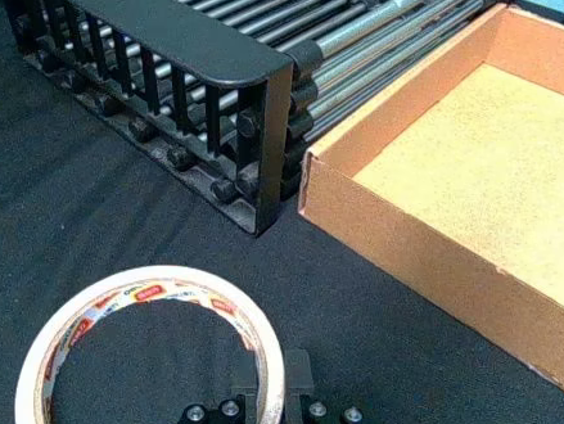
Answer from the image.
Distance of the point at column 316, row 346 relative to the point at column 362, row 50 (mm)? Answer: about 130 mm
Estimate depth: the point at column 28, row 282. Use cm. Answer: about 20.7 cm
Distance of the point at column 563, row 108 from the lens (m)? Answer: about 0.316 m
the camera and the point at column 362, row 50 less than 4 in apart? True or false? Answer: false
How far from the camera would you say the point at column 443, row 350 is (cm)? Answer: about 20.0 cm
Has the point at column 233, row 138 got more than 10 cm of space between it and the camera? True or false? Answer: true
